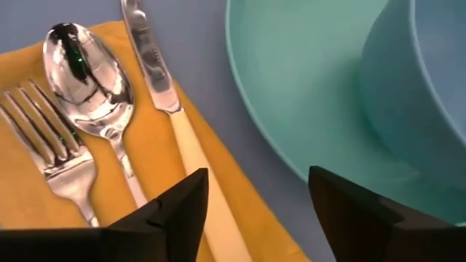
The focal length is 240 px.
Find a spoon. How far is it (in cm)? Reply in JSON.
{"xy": [86, 76], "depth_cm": 12.7}
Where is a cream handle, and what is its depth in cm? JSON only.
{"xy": [227, 244], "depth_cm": 12.8}
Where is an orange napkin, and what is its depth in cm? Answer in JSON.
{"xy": [33, 208], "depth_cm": 11.8}
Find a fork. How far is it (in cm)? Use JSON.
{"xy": [68, 171], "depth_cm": 12.4}
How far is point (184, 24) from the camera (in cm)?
17.2
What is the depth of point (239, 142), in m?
0.16
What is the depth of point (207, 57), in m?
0.17
